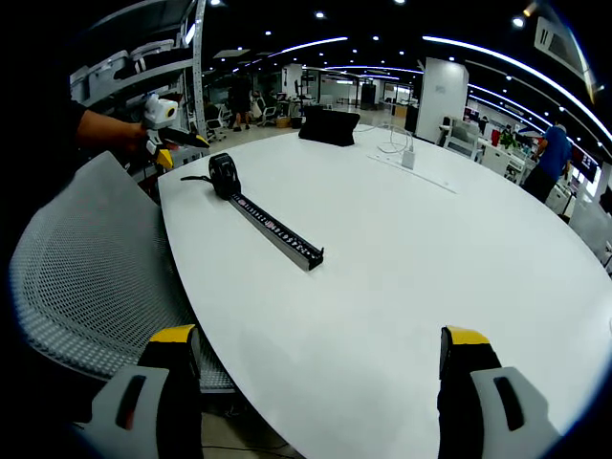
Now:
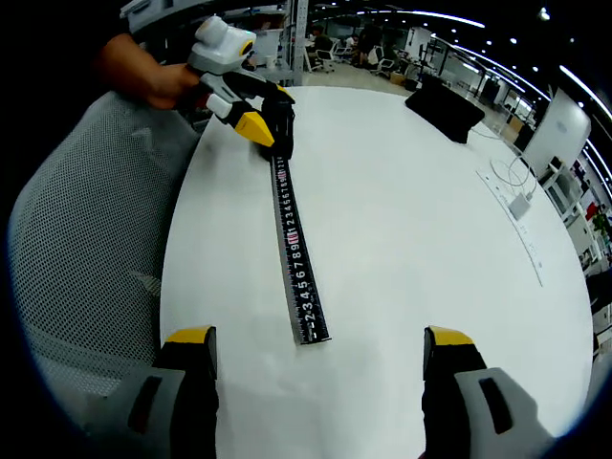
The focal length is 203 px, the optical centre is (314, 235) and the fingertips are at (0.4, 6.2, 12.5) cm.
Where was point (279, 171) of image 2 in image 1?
[239, 201]
